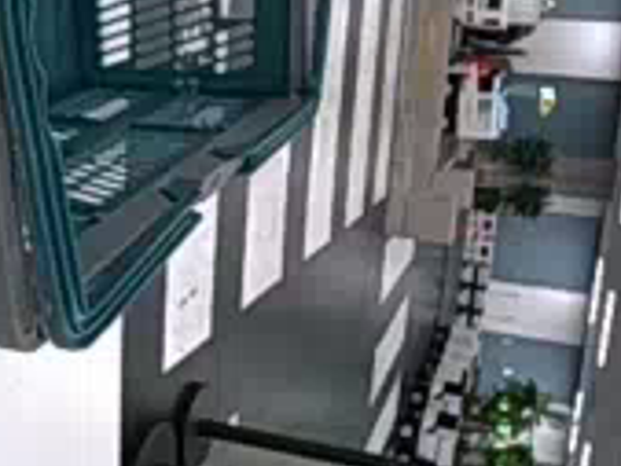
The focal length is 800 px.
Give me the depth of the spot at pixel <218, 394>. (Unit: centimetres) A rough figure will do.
319
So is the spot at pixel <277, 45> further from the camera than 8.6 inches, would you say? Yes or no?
Yes.
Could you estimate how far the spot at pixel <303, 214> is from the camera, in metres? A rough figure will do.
4.08
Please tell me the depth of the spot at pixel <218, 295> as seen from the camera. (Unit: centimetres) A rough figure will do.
303
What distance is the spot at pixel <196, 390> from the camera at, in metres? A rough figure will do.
2.89
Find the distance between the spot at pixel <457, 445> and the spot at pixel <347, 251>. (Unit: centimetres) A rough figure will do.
571
